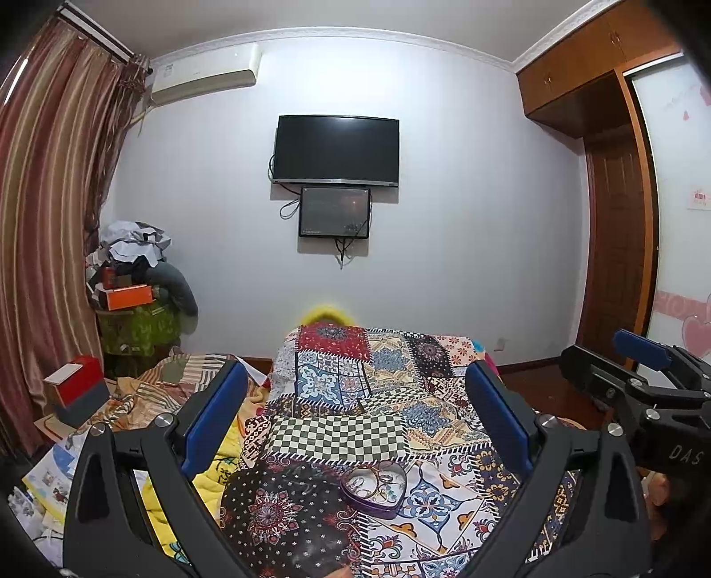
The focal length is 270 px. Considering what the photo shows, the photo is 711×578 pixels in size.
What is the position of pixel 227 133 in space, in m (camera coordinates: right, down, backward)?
(-0.836, -0.987, -1.415)

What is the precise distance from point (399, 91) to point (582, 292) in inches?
85.95

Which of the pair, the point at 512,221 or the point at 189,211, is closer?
the point at 189,211

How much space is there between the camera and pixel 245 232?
5.025 ft

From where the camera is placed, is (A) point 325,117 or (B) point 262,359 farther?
(B) point 262,359

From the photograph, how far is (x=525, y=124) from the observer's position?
1.546 meters

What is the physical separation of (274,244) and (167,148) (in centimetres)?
110.7

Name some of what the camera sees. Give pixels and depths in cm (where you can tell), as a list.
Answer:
- wooden wardrobe (621, 213)
- TV (335, 150): 143.4 cm
- rumpled striped blanket (177, 387): 82.5 cm
- red box (76, 383)
- purple heart-shaped box (374, 488): 32.2 cm
- curtain (39, 222)

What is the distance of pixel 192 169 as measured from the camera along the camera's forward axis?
1.427 m

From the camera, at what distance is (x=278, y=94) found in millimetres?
1398

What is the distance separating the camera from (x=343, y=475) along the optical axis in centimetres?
34.1

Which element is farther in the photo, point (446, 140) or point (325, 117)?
point (446, 140)

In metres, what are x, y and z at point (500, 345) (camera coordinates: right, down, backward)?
(1.083, 0.443, -1.826)

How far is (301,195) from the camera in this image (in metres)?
1.470

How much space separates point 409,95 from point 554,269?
1.683m

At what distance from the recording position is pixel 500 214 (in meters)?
1.643

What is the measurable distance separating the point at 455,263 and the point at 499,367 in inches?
36.58

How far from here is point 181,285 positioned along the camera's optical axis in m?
1.392
